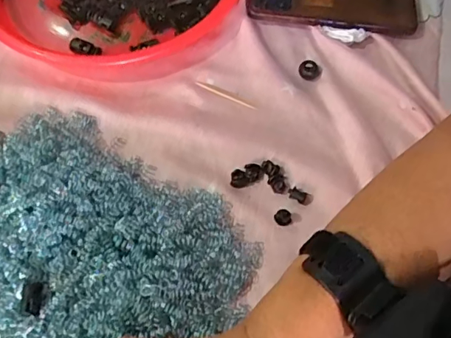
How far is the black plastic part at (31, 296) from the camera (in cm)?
30.1
